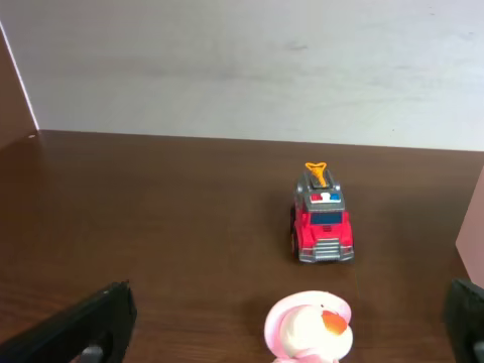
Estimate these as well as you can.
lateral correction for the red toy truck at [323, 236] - right
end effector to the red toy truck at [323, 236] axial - 20.5 centimeters
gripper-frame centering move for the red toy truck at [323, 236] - right: 3.3 centimeters and down: 12.4 centimeters
